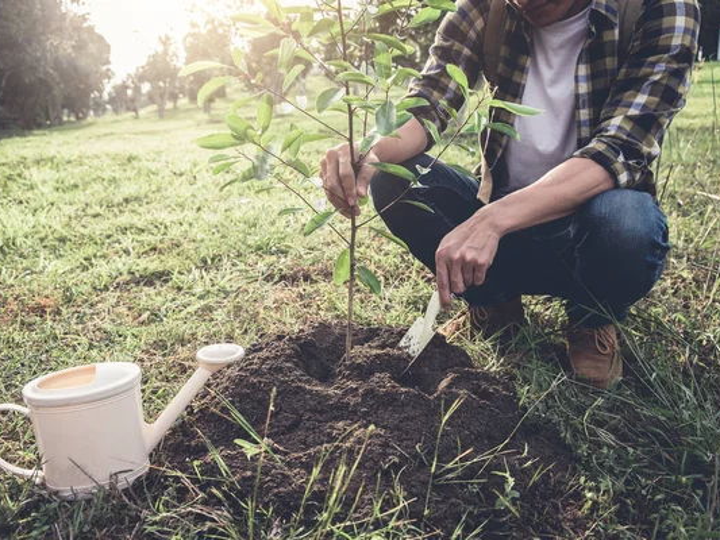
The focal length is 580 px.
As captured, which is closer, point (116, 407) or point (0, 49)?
point (116, 407)

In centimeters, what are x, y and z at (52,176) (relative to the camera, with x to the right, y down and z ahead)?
(-303, -92, 571)

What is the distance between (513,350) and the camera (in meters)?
2.05

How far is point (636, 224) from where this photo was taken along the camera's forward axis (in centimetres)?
172

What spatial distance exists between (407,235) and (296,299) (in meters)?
0.71

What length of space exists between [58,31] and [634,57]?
27.4m

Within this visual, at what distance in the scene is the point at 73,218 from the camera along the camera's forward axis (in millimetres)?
4224

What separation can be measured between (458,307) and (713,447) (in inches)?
47.2

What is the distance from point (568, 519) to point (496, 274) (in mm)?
950

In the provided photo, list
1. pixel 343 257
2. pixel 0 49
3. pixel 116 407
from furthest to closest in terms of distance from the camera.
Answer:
pixel 0 49 → pixel 343 257 → pixel 116 407

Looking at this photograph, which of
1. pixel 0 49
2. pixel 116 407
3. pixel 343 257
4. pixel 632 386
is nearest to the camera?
pixel 116 407

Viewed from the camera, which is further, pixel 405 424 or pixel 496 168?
pixel 496 168

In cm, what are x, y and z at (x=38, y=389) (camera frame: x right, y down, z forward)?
(-71, 26, 128)

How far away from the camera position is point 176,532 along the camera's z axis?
1.26 meters

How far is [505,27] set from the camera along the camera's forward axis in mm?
1965

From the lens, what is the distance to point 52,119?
29.5 meters

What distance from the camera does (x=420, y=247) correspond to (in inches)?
84.3

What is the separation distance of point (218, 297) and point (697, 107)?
9.22 meters

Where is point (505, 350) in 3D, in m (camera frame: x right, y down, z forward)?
(0.52, 0.29, 2.07)

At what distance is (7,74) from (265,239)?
74.8ft

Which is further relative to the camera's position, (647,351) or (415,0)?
(647,351)

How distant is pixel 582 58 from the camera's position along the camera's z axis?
185cm

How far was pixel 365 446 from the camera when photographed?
1387mm
